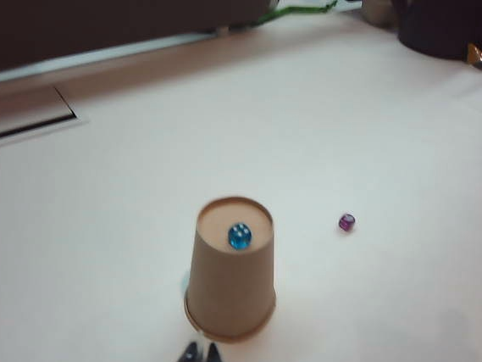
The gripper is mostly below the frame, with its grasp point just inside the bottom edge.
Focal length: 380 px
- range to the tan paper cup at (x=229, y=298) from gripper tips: 7.2 inches.
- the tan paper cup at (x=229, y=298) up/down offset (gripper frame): Down: 4.4 inches.
